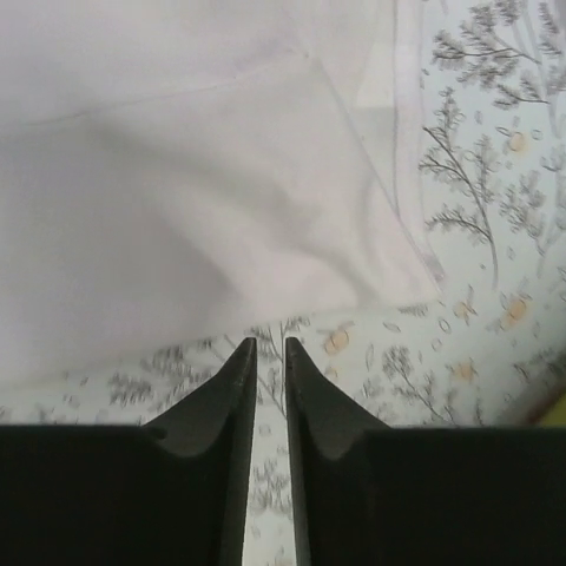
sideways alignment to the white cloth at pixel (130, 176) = left by 5.2 cm
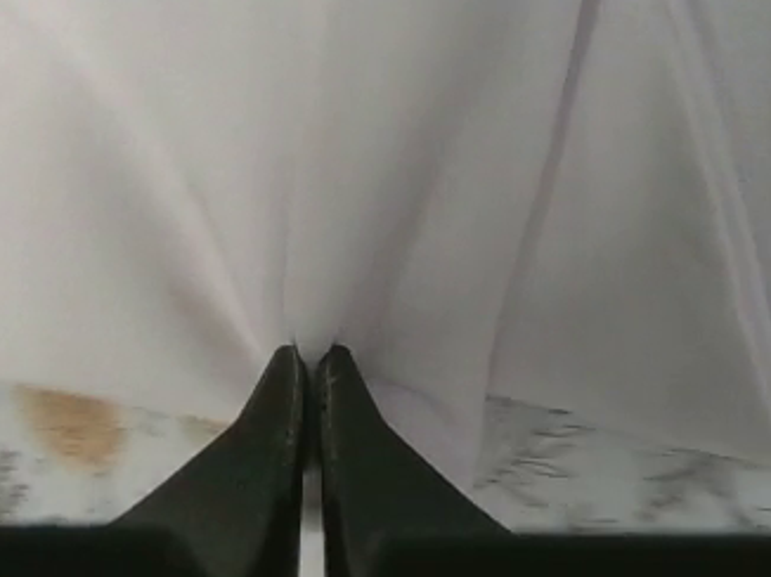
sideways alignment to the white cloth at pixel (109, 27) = left by 3.8 cm
